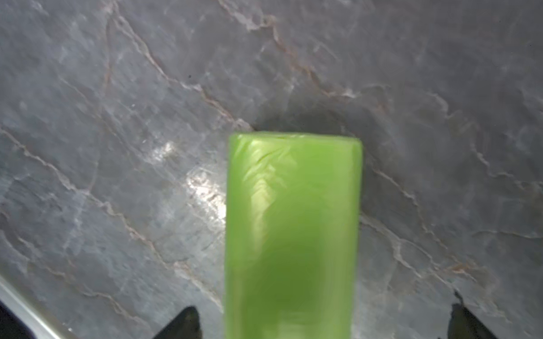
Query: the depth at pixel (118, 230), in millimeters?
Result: 155 millimeters.
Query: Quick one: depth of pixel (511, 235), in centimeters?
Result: 12.7 centimeters.
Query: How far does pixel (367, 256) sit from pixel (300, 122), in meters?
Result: 0.067 meters.
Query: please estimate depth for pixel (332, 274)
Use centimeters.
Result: 10.6 centimeters.
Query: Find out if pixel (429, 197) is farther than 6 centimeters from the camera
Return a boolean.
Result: True
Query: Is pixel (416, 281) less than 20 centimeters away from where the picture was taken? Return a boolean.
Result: True
